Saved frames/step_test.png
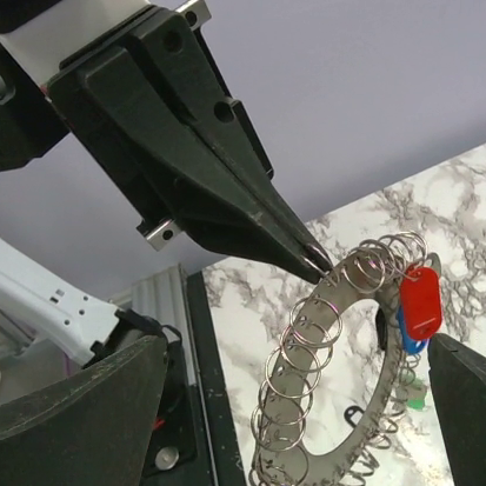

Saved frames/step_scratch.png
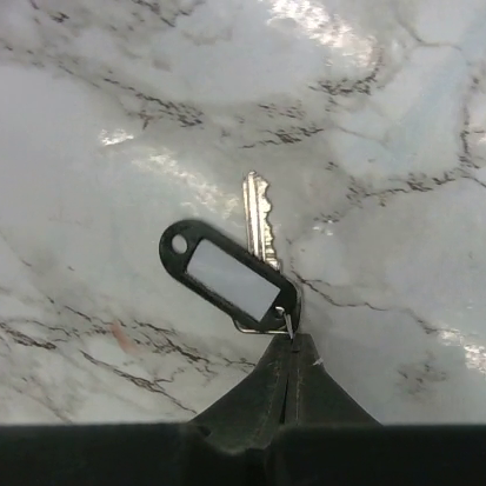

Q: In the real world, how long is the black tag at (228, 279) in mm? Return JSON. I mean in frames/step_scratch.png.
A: {"result_mm": 53}
